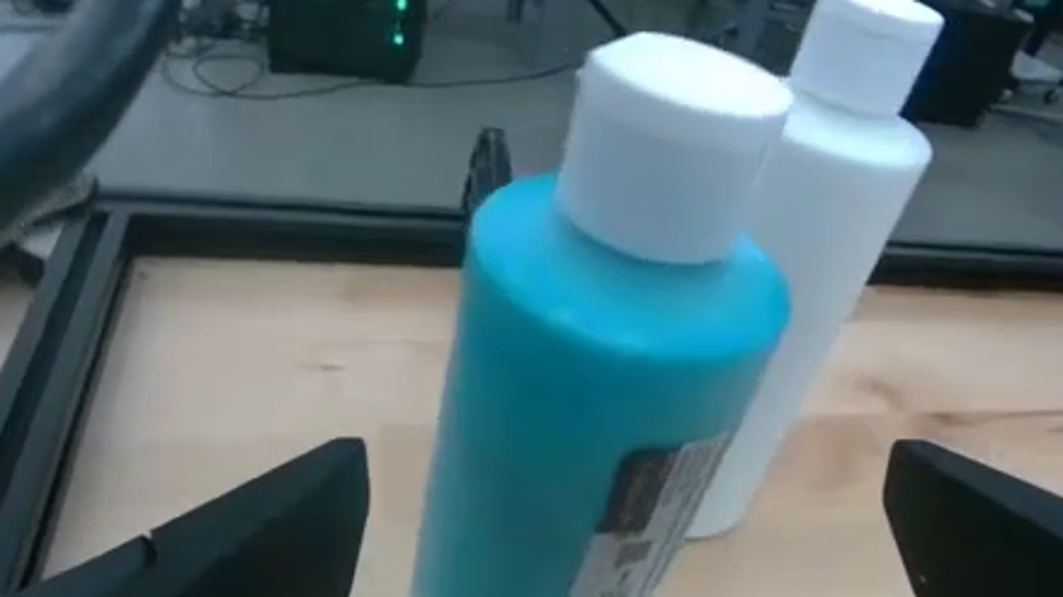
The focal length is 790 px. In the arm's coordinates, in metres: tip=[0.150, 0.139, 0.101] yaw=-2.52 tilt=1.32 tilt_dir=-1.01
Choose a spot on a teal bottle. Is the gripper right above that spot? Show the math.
Teal bottle: at (593, 455)
Where the gripper would land: (645, 477)
Gap right in the picture ≈ -0.007 m
Gap up in the picture ≈ 0.000 m
Picture right, in the arm's axes = (cos(yaw), sin(yaw)) = (cos(-2.52), sin(-2.52)) = (-0.813, -0.582)
Picture up, in the arm's axes = (-sin(yaw), cos(yaw)) = (0.582, -0.813)
Move = gap right × picture right + gap up × picture up = -0.007 × (-0.813, -0.582) + 0.000 × (0.582, -0.813) = (0.006, 0.004) m
Goal = tip + move = (0.150, 0.139) + (0.006, 0.004) = (0.156, 0.143) m
Length of the move = √(0.006² + 0.004²) = 0.007 m
Lined up (within 0.02 m)? 0.007 < 0.02, so yes
